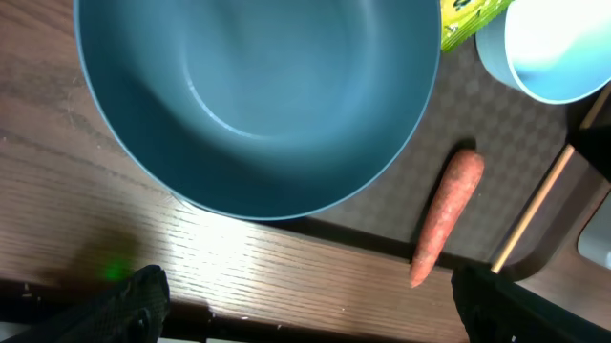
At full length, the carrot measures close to 12 cm.
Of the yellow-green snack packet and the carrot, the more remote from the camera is the carrot.
